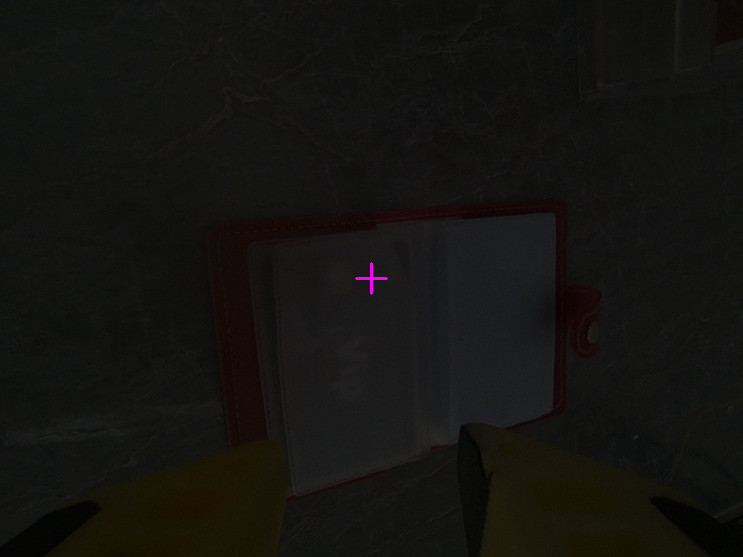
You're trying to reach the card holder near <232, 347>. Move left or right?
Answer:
left
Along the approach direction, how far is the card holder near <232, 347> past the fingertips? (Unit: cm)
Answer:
about 5.6 cm
